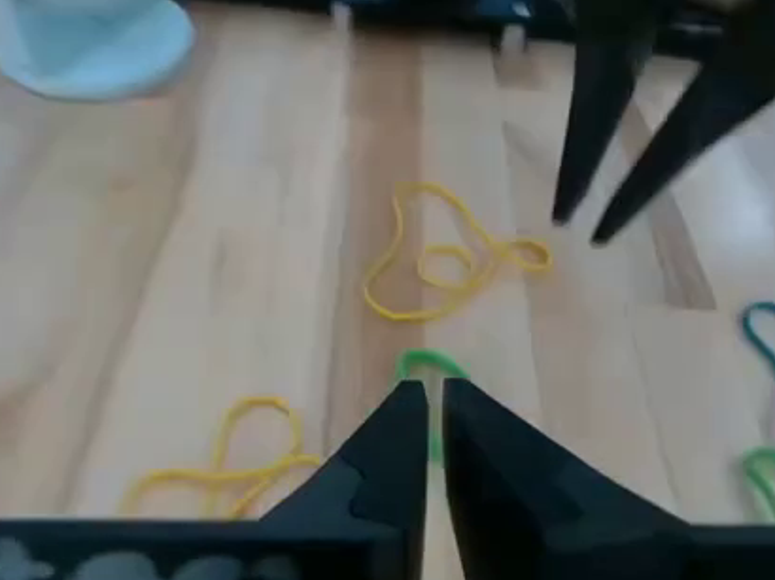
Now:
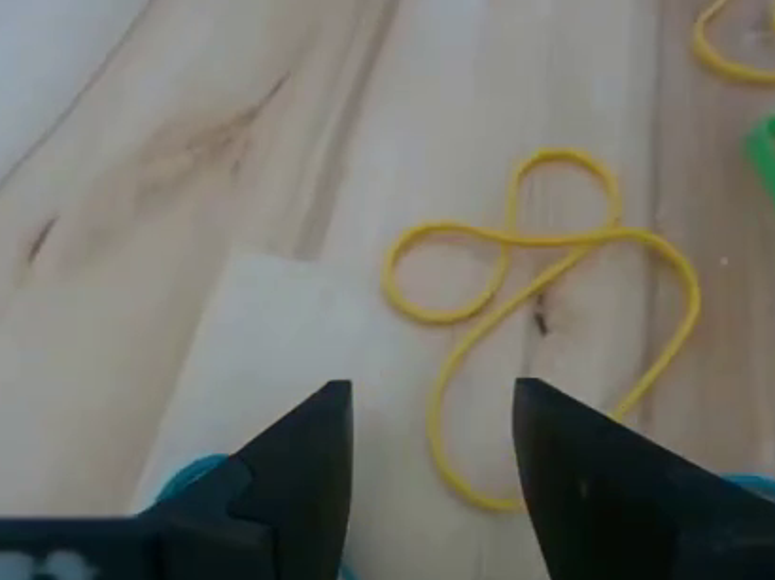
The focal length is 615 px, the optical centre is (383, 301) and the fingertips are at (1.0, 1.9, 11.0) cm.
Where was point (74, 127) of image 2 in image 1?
out of view
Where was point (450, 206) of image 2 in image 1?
[175, 455]
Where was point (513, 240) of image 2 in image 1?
[219, 477]
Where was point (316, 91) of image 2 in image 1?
[78, 365]
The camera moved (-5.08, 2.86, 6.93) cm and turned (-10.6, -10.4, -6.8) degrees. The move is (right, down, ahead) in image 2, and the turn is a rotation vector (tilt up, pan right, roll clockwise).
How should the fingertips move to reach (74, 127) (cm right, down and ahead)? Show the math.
In image 1: out of view, so can't triangulate
Estimated depth ≈ 15.9 cm
Right of the camera = (x − centre x) × depth ÷ focal length = (74 − 383) × 15.9 ÷ 615 = -8.0 cm
Down from the camera = (y − centre y) × depth ÷ focal length = (127 − 301) × 15.9 ÷ 615 = -4.5 cm
From the fingertips = (right, down, depth) − fingertips = (-8.0, -4.5, 15.9) − (1.0, 1.9, 11.0) = (-9.0, -6.4, 4.9) cm
Between the fingers? no
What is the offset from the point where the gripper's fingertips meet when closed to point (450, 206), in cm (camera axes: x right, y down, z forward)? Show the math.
In image 1: (175, 455)
Lens distortion: small
Corrected for the turn = (175, 455) rotated by (10.6, 10.4, 6.8) degrees = (288, 317)
Parallax in x = 288 − 450 = -162 px
Pixels from centre = 288 − 383 = -95 px
Depth = (focal length × move right − pixels from centre × move ahead) ÷ parallax = (615 × (-5.08) − (-95) × 6.93) ÷ (-162) = (-3124.2 − (-658.35)) ÷ (-162) = -2465.85 ÷ (-162) = 15.2 cm
Right of the camera = (x − centre x) × depth ÷ focal length = (450 − 383) × 15.2 ÷ 615 = 1.7 cm
Down from the camera = (y − centre y) × depth ÷ focal length = (206 − 301) × 15.2 ÷ 615 = -2.3 cm
From the fingertips = (right, down, depth) − fingertips = (1.7, -2.3, 15.2) − (1.0, 1.9, 11.0) = (0.7, -4.2, 4.2) cm
Between the fingers? no
